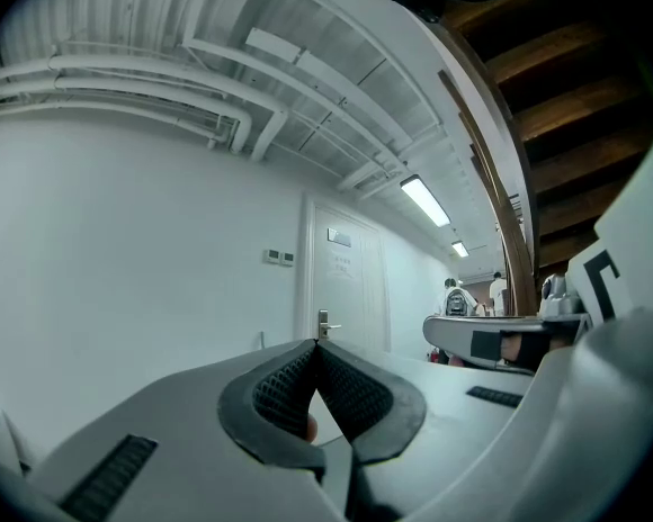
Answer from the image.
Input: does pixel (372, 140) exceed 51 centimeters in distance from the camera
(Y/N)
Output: Y
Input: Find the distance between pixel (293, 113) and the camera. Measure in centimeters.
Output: 89.5 centimeters
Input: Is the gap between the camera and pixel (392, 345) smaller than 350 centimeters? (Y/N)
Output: Y
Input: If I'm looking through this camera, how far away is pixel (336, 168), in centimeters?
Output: 178.3 centimeters
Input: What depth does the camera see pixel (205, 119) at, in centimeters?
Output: 84.9 centimeters
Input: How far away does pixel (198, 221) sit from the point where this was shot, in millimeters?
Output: 850 millimeters
